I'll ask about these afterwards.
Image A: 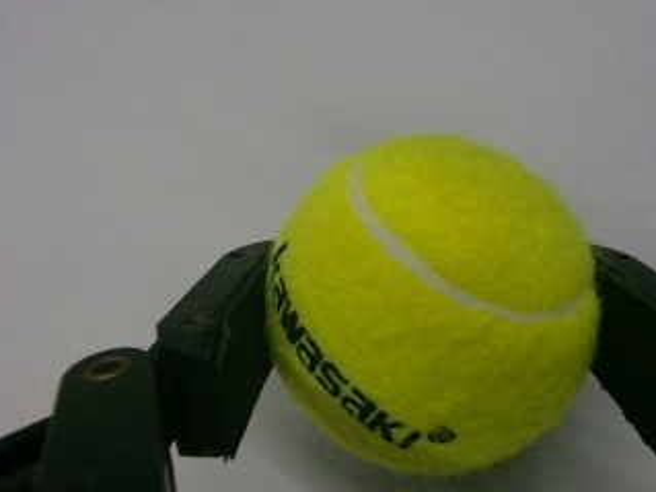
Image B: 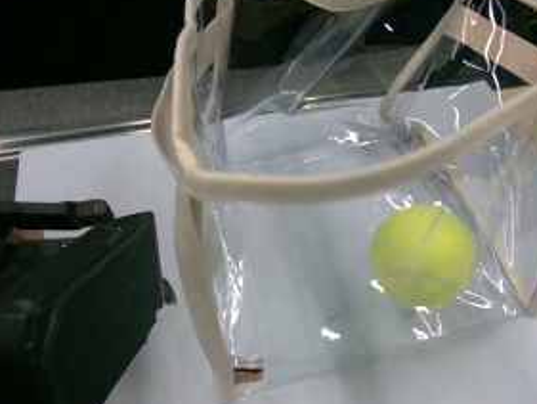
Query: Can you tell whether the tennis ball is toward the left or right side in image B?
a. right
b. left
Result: a
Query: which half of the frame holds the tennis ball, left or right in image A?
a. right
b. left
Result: a
